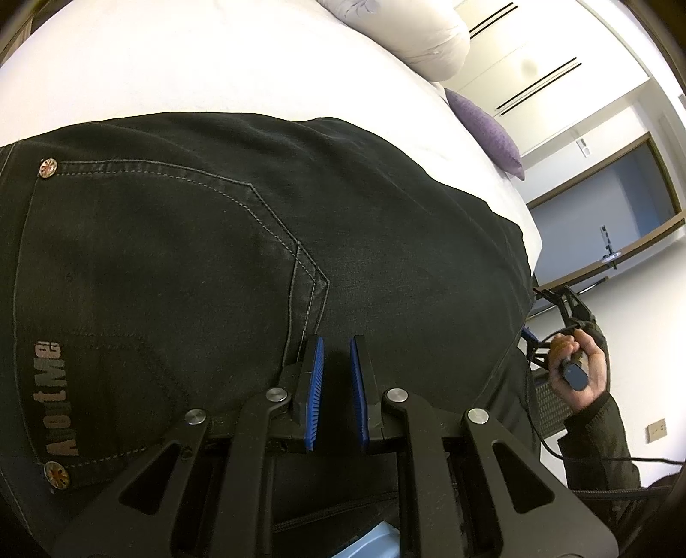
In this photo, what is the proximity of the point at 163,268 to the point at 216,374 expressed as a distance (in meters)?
0.047

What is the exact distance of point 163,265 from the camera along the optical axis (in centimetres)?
9.0

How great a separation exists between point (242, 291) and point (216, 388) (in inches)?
1.70

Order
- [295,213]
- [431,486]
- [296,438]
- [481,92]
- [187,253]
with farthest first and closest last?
[481,92]
[295,213]
[187,253]
[296,438]
[431,486]

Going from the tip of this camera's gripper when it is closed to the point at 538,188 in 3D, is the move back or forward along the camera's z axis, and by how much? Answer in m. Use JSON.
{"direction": "forward", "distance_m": 1.857}

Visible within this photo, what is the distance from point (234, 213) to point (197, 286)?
1.56 inches

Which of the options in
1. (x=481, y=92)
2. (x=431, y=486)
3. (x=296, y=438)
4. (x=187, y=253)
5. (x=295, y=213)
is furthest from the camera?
(x=481, y=92)

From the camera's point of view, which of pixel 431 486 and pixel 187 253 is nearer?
pixel 431 486

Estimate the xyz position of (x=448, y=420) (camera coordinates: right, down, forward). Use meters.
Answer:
(0.034, 0.043, 0.069)

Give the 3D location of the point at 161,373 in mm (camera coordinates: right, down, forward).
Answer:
(-66, 34, 79)

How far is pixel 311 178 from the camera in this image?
154mm

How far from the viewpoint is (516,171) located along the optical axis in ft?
2.570

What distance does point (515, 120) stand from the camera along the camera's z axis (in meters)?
1.726

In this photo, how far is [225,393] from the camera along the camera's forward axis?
0.297ft

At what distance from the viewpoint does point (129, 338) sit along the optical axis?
2.93 inches

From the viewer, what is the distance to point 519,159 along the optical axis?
76.1cm

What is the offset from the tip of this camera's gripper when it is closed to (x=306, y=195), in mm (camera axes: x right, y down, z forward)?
(-18, -84, 18)

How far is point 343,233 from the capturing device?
0.156m

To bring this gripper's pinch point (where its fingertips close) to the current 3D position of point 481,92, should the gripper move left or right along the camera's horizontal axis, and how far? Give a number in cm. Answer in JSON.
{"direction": "right", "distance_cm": 136.0}

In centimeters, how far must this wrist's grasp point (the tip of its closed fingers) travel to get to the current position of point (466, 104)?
115.2

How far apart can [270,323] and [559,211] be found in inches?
119.04

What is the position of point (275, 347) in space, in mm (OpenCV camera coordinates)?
(-27, 29, 112)

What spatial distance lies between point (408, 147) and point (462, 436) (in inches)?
14.44

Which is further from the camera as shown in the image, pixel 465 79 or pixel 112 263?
pixel 465 79

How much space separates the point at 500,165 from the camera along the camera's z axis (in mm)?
822

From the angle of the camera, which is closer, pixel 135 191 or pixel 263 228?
pixel 135 191
